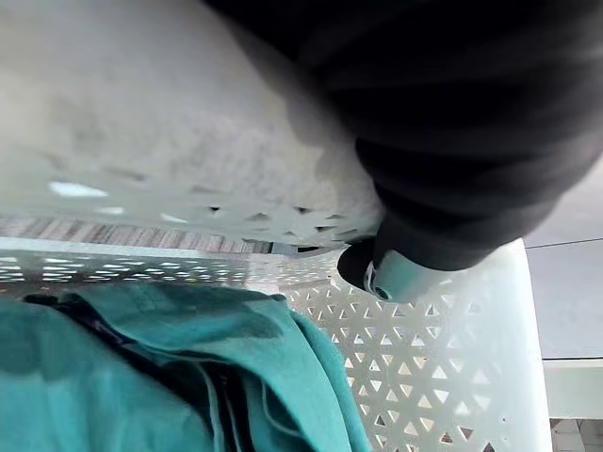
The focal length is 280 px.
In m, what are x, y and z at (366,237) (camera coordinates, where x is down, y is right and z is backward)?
(0.001, 0.023, -0.112)

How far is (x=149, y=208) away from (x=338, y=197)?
0.151 feet

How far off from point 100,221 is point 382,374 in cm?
16.5

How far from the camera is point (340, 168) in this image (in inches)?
2.82

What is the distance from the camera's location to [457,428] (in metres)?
0.142

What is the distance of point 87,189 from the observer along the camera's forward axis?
0.052m

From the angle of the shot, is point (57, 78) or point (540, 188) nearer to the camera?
point (57, 78)

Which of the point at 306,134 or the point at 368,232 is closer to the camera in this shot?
the point at 306,134

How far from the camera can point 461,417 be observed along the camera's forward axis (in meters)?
0.141

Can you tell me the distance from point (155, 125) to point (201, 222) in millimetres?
31

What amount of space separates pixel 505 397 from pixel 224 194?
153 millimetres

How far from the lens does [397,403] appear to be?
16.3 centimetres

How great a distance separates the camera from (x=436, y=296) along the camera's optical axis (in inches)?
6.06

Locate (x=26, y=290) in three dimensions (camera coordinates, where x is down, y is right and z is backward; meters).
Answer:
(0.026, -0.129, -0.130)

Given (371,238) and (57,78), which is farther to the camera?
(371,238)

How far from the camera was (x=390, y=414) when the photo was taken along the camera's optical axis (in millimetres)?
164

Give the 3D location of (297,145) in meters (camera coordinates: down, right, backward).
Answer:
(-0.019, -0.002, -0.062)

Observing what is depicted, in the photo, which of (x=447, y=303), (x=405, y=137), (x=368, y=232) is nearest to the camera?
(x=405, y=137)

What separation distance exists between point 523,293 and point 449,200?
0.100 metres

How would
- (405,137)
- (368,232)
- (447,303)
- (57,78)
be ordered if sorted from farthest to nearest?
(447,303) > (368,232) > (405,137) > (57,78)

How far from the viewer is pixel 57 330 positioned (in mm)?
110

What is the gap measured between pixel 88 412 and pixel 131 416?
1.4 centimetres

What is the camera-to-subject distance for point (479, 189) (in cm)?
6.1
